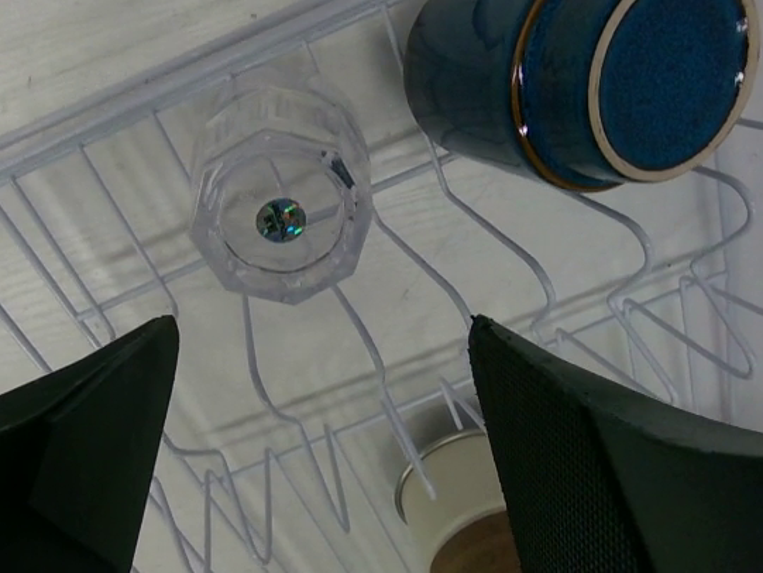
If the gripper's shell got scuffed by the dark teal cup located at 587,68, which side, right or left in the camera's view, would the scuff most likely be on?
right
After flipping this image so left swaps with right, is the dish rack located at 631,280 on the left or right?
left
